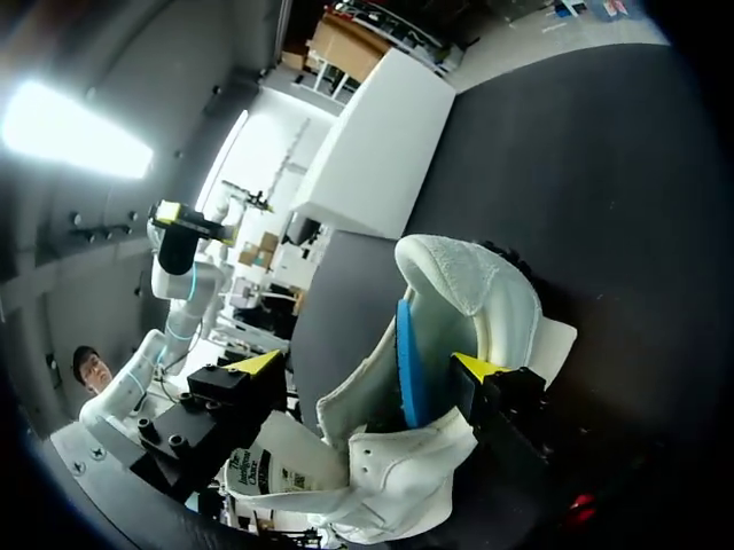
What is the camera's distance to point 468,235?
229mm

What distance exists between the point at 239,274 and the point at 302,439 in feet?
15.297

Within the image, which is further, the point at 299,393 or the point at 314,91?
the point at 314,91

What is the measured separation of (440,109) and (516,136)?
7.18 inches

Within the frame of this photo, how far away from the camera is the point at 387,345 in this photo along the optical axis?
14.6 cm

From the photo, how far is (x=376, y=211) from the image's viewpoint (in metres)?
0.320

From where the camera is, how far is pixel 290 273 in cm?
363.2

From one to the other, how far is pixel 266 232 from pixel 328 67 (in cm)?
324.3

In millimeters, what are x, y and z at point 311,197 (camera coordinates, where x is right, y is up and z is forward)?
(-70, 89, 282)

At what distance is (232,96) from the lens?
3353 millimetres

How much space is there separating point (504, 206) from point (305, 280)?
373.3cm

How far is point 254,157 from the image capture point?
3944 millimetres

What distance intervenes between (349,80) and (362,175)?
15.750ft

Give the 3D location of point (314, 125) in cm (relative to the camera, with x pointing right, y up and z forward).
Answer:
(-106.2, 285.4, 409.2)

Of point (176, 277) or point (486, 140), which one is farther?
point (176, 277)

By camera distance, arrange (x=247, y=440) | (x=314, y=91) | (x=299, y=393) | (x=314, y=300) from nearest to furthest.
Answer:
(x=247, y=440) < (x=299, y=393) < (x=314, y=300) < (x=314, y=91)

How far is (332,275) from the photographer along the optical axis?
0.566 meters

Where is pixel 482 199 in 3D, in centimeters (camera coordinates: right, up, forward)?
(11.7, 7.3, 22.5)

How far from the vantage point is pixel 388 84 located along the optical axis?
0.282 meters

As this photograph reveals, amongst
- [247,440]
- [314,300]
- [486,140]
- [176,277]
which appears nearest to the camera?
[247,440]

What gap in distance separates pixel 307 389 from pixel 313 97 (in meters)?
5.181

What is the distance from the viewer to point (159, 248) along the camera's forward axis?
0.902 feet

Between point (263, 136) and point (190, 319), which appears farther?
point (263, 136)
